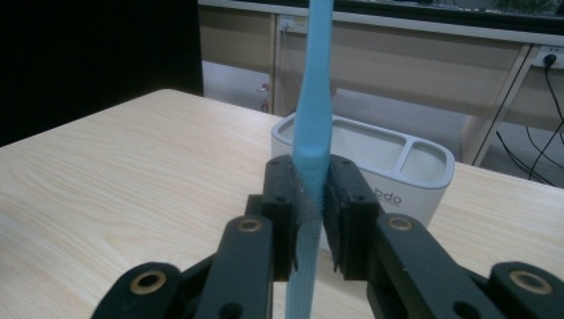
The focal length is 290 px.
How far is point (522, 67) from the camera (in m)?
1.177
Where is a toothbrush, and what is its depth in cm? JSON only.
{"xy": [314, 116], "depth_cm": 8.0}
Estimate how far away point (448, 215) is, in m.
0.340
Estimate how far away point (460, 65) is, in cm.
129.0
